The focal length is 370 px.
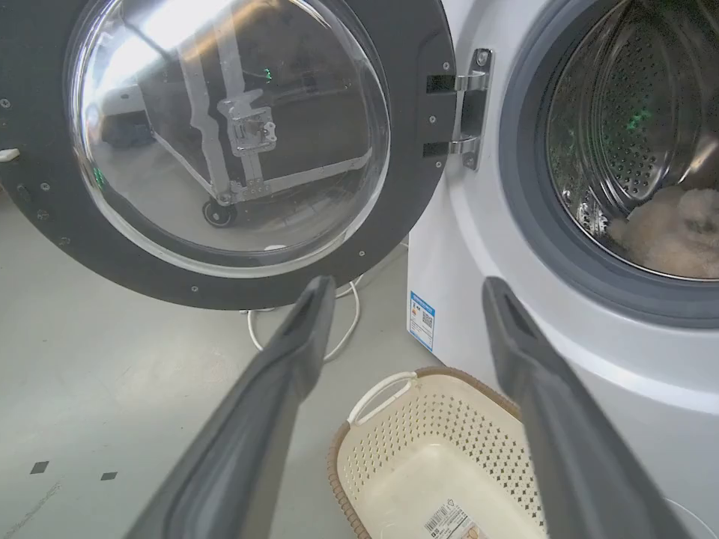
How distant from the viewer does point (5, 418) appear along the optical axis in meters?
0.69

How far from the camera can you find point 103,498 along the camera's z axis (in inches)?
22.27

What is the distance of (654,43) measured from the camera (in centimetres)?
52.1

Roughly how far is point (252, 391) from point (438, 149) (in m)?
0.42

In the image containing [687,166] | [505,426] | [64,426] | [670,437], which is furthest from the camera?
[64,426]

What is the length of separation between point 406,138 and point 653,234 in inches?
15.07

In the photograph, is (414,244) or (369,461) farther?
(414,244)

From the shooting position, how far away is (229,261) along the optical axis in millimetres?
398

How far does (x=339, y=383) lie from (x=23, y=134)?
1.834 feet

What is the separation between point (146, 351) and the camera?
0.81 m

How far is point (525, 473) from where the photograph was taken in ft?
1.54

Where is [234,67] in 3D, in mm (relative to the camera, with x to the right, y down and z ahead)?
(-102, -166, 308)

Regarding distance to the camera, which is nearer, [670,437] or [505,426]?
[670,437]

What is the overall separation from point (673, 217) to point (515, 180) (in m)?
0.22

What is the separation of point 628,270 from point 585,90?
16.67 inches

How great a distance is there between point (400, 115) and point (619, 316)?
1.069 ft

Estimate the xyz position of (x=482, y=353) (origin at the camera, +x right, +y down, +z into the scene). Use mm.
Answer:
(195, 134, 563)

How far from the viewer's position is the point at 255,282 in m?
0.47

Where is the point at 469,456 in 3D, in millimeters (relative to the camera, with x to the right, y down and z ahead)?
(170, 290, 550)

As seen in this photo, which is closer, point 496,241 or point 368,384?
point 496,241

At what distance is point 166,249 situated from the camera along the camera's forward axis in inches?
15.34

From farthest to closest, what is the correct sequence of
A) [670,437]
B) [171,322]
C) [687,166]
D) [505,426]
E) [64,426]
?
[171,322] > [64,426] > [687,166] > [505,426] > [670,437]

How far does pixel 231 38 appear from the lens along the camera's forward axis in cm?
29.7
